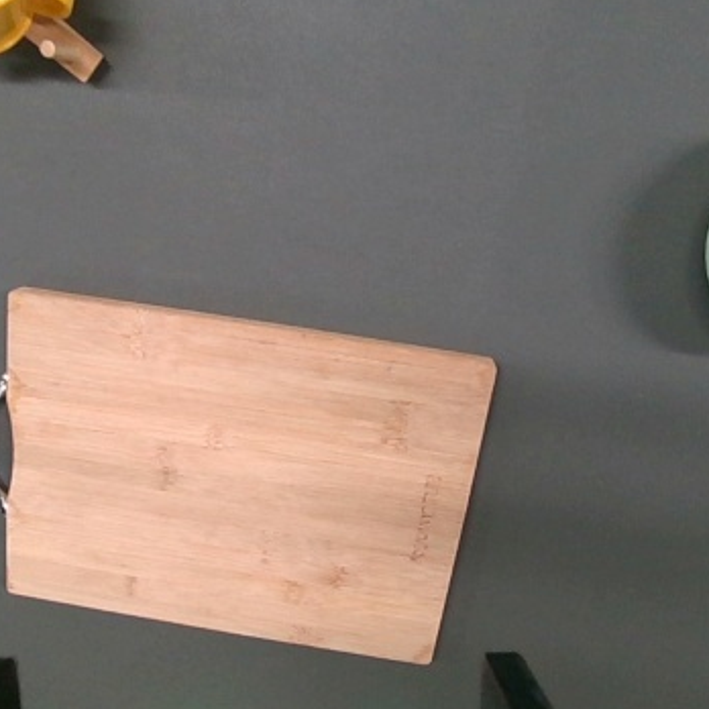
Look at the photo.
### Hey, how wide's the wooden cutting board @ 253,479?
About 32.8 cm

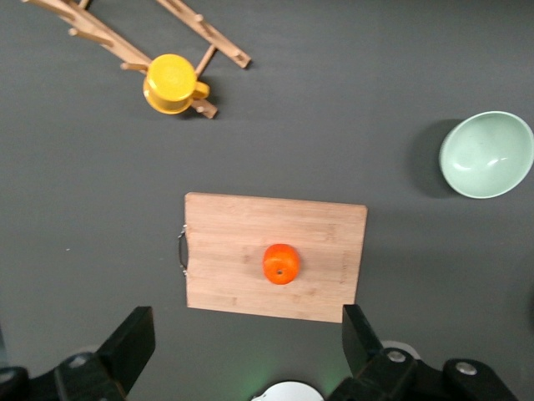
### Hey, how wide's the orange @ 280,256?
About 6.4 cm

